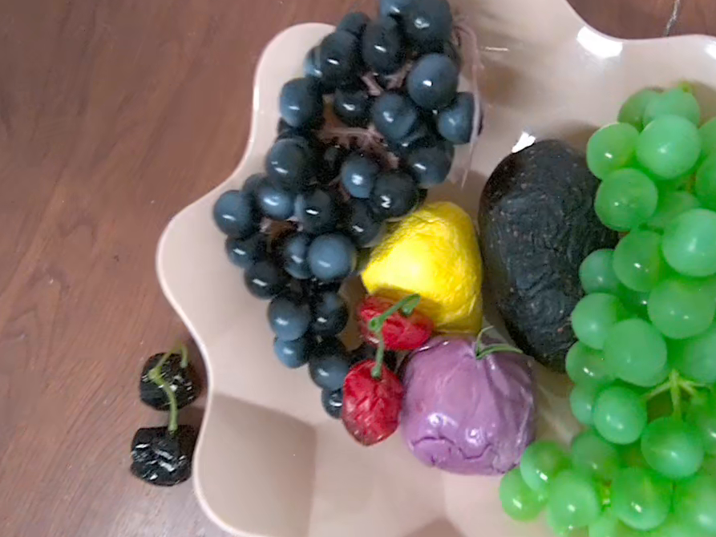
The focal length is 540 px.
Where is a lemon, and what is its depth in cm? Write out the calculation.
Position in the image: (427, 254)
Edges: (387, 234), (480, 285)
Span in the image = √((480 − 387)² + (285 − 234)²) = 106 px
Actual span ≈ 4.4 cm
Distance from the camera = focal length × actual span / span in the image = 540 × 4.4 / 106 = 22.4 cm
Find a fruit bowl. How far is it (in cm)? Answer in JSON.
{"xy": [321, 494], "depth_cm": 22.9}
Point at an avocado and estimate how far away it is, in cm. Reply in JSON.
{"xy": [540, 227], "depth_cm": 20.5}
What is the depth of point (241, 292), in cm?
24.2
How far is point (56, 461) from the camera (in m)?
0.300
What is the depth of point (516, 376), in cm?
21.0
